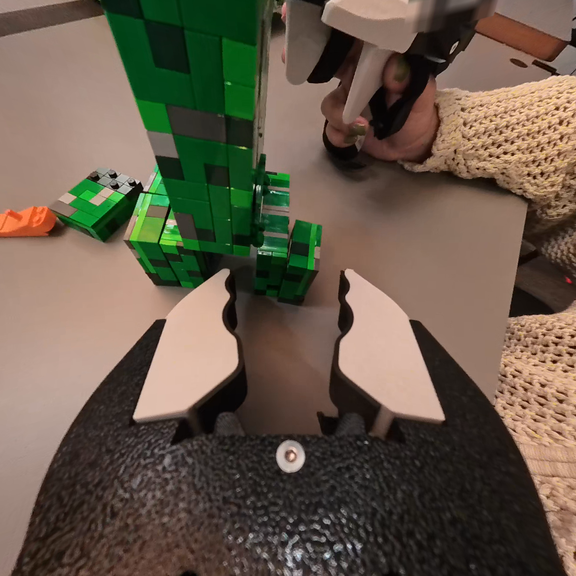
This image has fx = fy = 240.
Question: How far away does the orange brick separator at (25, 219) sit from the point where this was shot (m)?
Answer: 0.155 meters.

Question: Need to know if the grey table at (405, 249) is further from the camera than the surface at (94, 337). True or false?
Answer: True.

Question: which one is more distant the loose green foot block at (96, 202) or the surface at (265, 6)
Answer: The loose green foot block at (96, 202).

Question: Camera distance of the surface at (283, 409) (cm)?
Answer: 13.9 centimeters.

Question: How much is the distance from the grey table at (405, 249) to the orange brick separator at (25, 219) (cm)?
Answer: 27.5 centimeters.

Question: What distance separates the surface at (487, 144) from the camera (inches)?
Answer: 8.9 inches.

